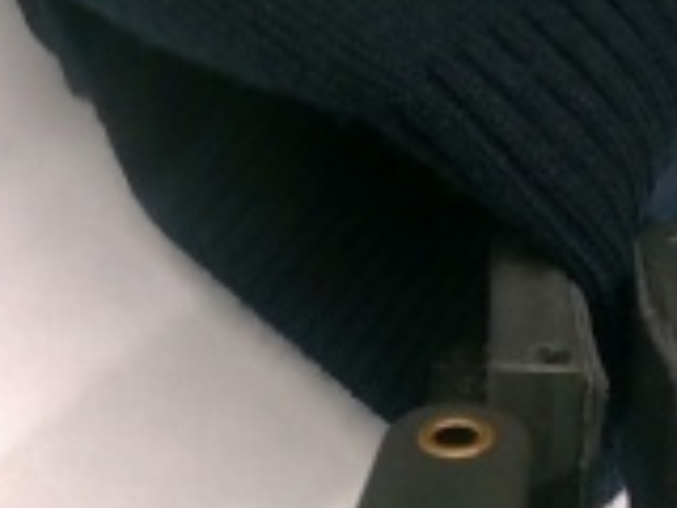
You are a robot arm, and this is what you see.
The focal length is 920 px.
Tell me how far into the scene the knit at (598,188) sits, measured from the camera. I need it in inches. The knit at (598,188) appears at a camera distance of 3.9 in.
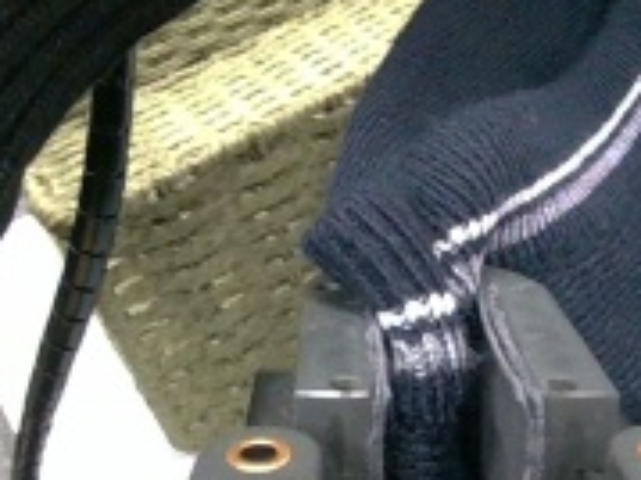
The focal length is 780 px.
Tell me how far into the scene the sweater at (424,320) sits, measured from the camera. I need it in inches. The sweater at (424,320) appears at a camera distance of 3.8 in.
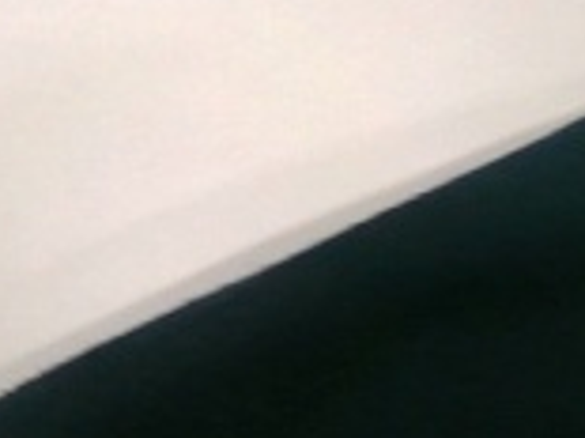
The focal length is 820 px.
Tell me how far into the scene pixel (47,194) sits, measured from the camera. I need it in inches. Pixel (47,194) appears at a camera distance of 7.4 in.
